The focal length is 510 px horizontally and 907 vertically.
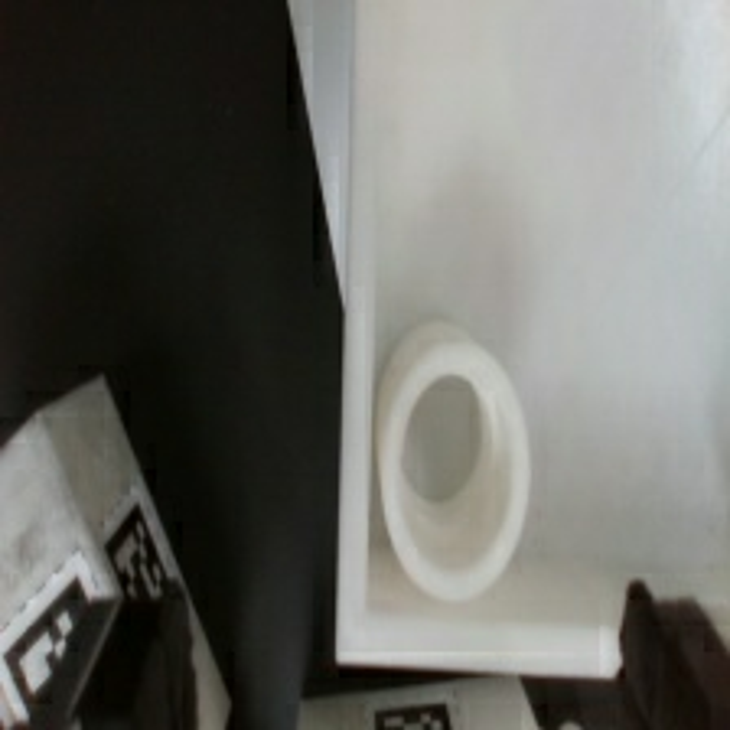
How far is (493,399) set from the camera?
4.73 inches

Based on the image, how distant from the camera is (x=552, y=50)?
0.442ft

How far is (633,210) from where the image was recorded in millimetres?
138

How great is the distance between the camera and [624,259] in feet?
0.46

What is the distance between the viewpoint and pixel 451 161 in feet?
0.45

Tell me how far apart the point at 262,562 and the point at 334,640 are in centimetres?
2.4

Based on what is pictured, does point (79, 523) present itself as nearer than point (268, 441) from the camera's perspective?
Yes

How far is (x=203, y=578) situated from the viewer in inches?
5.71

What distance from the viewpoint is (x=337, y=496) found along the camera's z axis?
0.14m

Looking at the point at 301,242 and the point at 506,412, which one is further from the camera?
the point at 301,242

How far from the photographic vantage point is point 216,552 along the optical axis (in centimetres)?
14.5

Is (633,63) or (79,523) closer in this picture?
(79,523)

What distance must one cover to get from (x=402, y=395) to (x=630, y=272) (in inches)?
2.75

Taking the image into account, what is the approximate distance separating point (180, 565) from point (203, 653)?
1.5 centimetres

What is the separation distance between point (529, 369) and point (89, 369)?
4.69 inches

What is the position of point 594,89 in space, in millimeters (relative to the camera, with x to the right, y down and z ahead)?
(59, -40, 136)

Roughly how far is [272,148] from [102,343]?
5.4cm

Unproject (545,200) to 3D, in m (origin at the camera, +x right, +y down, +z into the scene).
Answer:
(0.047, -0.024, 0.137)

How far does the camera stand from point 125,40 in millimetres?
133

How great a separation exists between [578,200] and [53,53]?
139 mm

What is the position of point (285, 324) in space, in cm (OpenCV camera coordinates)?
(-2.3, -0.5, 14.1)
